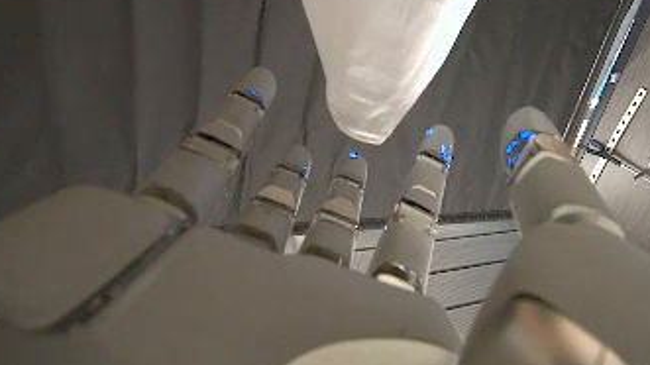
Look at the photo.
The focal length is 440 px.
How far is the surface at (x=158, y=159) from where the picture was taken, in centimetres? 71.8 cm.
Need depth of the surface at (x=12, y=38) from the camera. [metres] 0.583 m.
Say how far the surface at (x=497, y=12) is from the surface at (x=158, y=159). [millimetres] 634 mm.
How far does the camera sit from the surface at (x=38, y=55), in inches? 23.6 in.
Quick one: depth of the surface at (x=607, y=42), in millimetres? 906 mm.
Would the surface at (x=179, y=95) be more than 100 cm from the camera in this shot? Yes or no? No.
